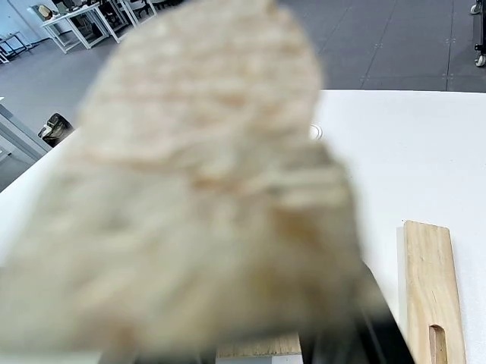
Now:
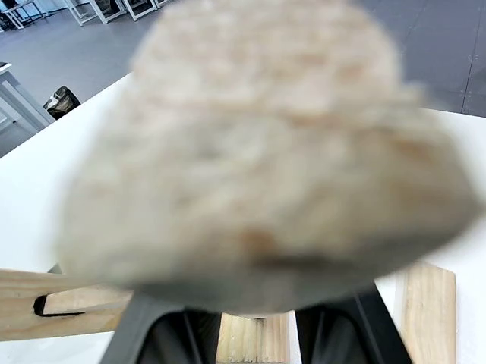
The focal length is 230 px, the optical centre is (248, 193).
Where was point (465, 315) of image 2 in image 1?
[461, 262]
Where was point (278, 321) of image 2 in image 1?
hidden
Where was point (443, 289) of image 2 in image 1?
[439, 243]
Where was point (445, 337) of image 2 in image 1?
[446, 284]
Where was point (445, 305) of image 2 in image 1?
[443, 257]
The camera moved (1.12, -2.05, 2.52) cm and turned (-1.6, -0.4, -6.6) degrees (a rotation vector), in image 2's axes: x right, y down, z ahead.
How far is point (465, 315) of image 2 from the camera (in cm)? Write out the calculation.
Same point in image 1: (461, 262)
Lens distortion: small
With the camera's turn undone = (461, 262) rotated by (1.6, 0.4, 6.6) degrees = (453, 279)
Parallax in y = 279 − 315 = -36 px
Pixels from centre = 279 − 193 = 86 px
Depth = (focal length × move down − pixels from centre × move ahead) ÷ parallax = (230 × (-2.05) − 86 × 2.52) ÷ (-36) = (-471.5 − 216.72) ÷ (-36) = -688.22 ÷ (-36) = 19.1 cm
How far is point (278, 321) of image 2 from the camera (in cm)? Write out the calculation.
Same point in image 1: hidden, so can't triangulate
Depth by eye ≈ 22.1 cm
